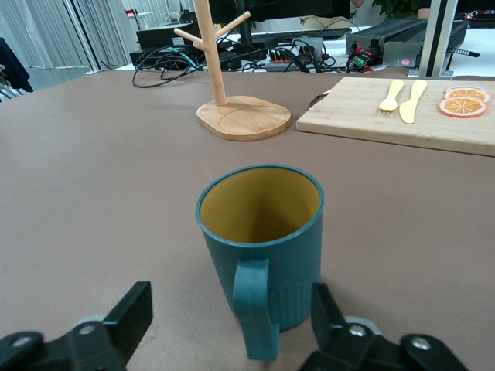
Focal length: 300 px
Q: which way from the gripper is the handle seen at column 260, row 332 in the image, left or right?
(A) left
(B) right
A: B
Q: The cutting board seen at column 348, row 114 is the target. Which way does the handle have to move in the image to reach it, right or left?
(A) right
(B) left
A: A
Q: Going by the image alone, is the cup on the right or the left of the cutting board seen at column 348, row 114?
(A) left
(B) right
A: A
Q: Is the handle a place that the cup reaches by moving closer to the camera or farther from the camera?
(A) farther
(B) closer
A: B
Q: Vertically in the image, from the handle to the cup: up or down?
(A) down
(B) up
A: B
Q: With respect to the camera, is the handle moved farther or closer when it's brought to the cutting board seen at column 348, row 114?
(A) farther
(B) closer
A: A
